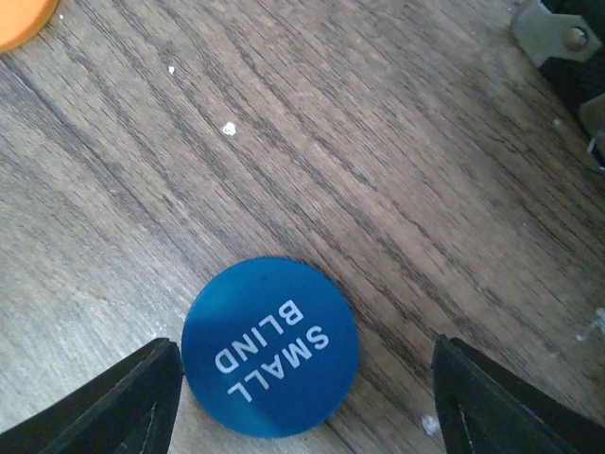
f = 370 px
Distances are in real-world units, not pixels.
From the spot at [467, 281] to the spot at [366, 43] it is 73 mm.
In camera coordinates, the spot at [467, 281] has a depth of 102 mm.
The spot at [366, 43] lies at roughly 104 mm from the camera.
